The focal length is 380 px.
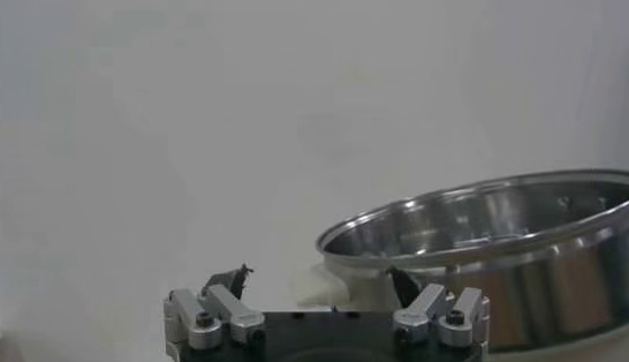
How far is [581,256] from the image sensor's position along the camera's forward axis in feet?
0.796

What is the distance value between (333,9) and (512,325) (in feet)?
2.031

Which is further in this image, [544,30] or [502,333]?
[544,30]

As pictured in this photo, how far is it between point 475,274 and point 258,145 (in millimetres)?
516

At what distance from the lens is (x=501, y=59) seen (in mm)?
737

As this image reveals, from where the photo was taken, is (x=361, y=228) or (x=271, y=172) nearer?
(x=361, y=228)

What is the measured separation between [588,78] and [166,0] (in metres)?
0.809

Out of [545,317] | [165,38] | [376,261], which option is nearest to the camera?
[545,317]

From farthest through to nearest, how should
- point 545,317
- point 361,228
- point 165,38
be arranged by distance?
point 165,38 > point 361,228 > point 545,317

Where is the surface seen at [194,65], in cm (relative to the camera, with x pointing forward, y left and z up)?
(68.2, 21.9, 21.0)

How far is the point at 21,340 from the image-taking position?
678 mm

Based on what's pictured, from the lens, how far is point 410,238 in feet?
1.637

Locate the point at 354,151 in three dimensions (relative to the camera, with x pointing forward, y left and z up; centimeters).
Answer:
(71.9, -7.4, 5.5)

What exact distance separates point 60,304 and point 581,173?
2.750 feet

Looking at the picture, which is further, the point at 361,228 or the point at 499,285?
the point at 361,228

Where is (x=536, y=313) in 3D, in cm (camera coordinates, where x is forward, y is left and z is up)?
(24.4, -14.1, -8.4)

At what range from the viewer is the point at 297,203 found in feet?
2.343

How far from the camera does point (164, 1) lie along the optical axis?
2.195 ft

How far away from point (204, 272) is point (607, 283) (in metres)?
0.613

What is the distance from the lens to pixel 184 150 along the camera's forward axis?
688 mm

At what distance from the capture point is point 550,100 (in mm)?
748

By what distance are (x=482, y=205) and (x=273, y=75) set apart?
0.422 meters

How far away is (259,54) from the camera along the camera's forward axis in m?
0.693
